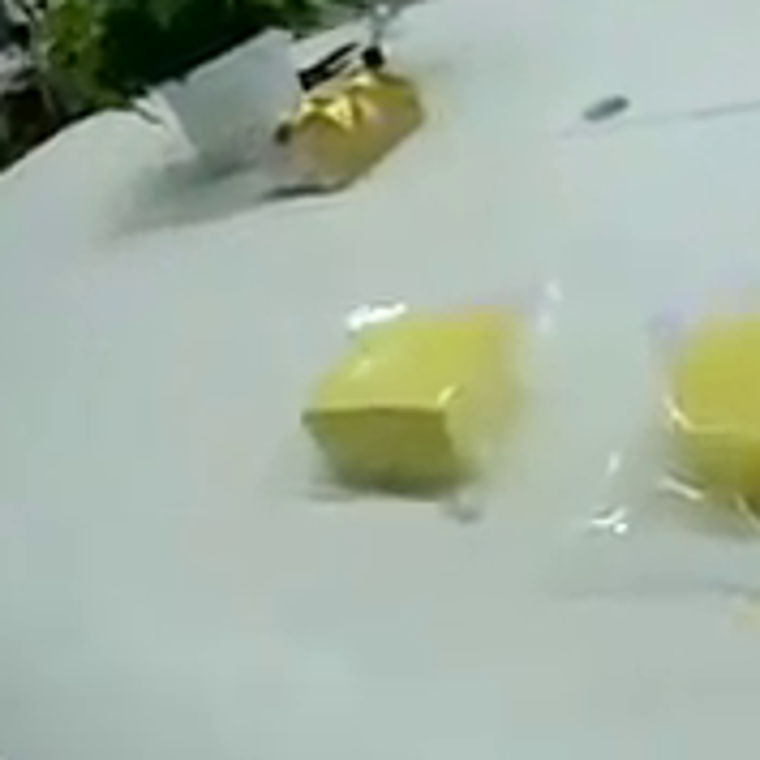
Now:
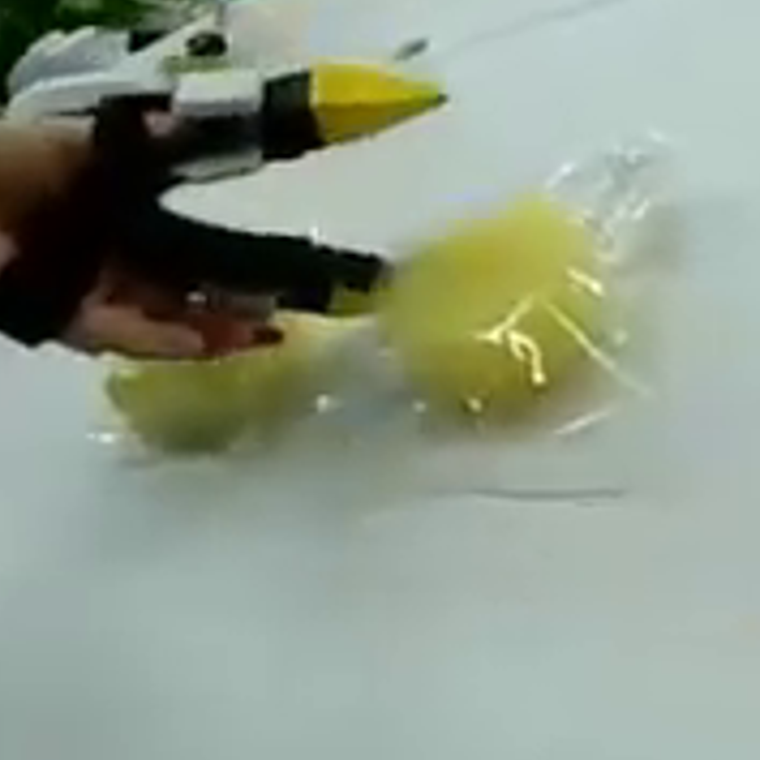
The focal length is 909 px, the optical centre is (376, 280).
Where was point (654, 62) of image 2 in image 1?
out of view
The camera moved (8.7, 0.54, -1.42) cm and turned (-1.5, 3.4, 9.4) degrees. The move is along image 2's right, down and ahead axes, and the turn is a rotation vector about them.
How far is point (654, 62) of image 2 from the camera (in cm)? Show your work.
In image 1: out of view, so can't triangulate
Estimated depth: about 46.4 cm
